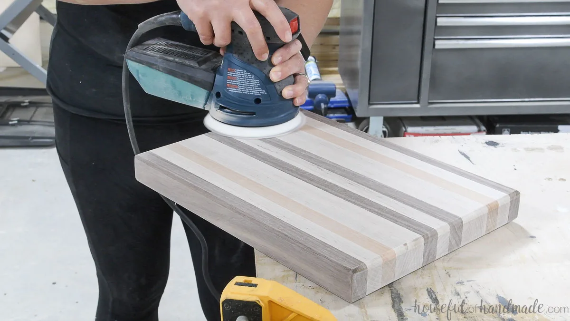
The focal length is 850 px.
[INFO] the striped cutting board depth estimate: 97.7 cm
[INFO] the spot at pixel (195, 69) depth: 112.1 cm
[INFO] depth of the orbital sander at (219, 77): 111.4 cm
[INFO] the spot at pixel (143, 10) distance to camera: 115.2 cm
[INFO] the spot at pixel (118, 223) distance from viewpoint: 120.1 cm
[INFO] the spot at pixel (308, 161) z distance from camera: 106.9 cm
